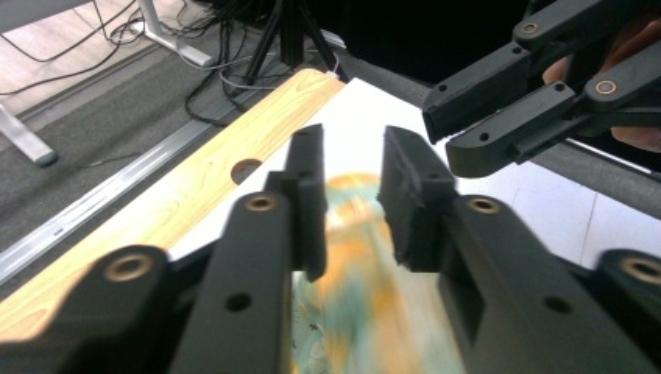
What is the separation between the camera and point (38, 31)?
1.541 m

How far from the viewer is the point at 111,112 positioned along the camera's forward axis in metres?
1.312

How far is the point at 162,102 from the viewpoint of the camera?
53.97 inches

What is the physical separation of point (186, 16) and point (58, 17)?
58.7cm

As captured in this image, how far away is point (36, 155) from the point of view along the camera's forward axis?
1.124m

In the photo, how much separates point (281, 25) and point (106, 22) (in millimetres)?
913

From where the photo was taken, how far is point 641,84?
0.398 feet

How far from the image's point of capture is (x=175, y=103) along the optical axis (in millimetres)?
1369

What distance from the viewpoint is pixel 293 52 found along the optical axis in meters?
1.523

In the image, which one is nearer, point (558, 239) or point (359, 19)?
point (558, 239)

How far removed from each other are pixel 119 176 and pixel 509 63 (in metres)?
1.273

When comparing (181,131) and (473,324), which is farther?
(181,131)

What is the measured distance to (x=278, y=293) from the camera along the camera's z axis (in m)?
0.055

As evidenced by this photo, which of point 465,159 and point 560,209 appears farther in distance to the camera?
point 560,209

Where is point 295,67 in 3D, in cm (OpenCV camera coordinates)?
(-15.6, -55.7, 158.5)

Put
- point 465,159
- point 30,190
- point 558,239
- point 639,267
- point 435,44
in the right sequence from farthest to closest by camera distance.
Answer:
1. point 435,44
2. point 30,190
3. point 558,239
4. point 465,159
5. point 639,267

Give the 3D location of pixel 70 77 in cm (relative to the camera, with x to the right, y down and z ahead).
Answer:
(-107.9, -45.7, 140.0)

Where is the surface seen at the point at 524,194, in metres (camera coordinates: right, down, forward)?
(0.262, 0.010, 0.449)

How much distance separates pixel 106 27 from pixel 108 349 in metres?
2.044

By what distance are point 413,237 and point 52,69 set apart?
1.854 m

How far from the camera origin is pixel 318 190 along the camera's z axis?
85 millimetres

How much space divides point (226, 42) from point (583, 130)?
5.619 feet

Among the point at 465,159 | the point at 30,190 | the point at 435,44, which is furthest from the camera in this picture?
the point at 435,44
